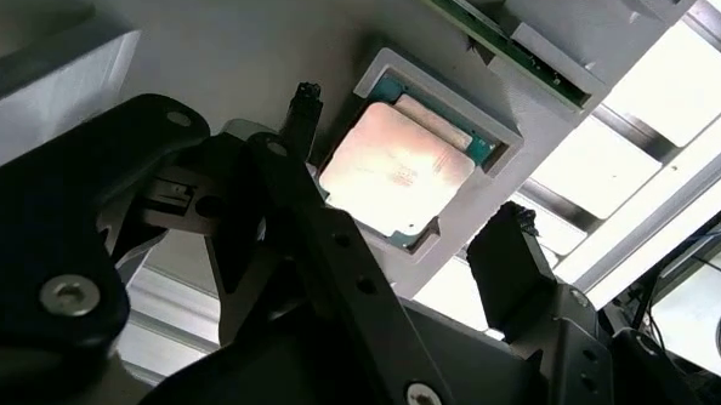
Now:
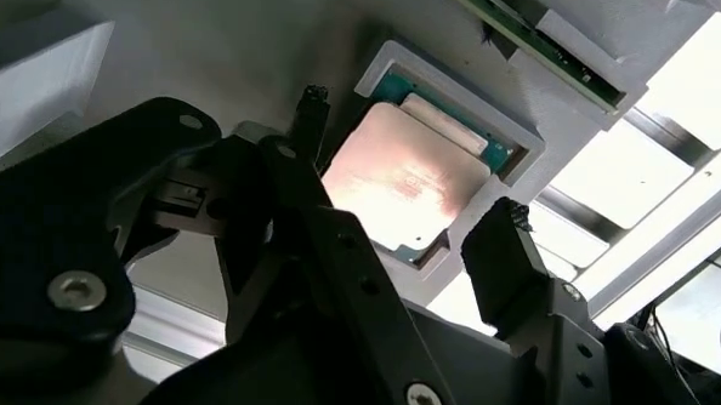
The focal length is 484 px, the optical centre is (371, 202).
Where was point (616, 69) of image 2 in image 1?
[582, 74]
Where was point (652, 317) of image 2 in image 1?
[647, 316]
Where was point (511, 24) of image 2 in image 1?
[489, 35]
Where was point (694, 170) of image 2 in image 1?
[662, 165]
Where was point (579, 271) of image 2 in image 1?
[560, 258]
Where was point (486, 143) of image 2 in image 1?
[470, 139]
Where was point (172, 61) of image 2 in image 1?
[192, 65]
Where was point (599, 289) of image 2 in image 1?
[579, 275]
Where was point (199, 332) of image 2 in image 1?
[210, 315]
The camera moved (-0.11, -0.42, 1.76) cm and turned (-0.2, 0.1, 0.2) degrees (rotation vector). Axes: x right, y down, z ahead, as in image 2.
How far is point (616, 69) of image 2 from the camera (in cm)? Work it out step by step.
Same point in image 1: (582, 74)
Lens distortion: small
Without the rotation = (582, 74) rotated by (0.2, -0.1, -0.2) degrees = (581, 72)
Shift in x = 581 − 616 = -35 px
Pixels from centre = 581 − 371 = 210 px
Depth = (focal length × move right − pixels from centre × move ahead) ÷ shift = (484 × (-0.11) − 210 × 1.76) ÷ (-35) = (-53.24 − 369.6) ÷ (-35) = -422.84 ÷ (-35) = 12.1 cm
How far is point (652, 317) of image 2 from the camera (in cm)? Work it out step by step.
Same point in image 1: (647, 316)
Lens distortion: small
Without the rotation = (647, 316) rotated by (0.2, -0.1, -0.2) degrees = (646, 313)
Shift in x = 646 − 652 = -6 px, too small to triangulate
Depth ≈ 116.4 cm
